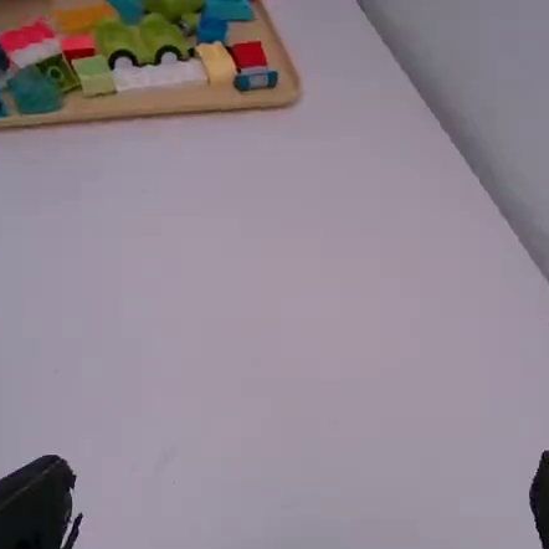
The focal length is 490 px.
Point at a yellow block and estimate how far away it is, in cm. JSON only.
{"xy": [219, 65], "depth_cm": 52.4}
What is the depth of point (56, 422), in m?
0.33
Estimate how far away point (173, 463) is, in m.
0.33
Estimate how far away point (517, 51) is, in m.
0.47
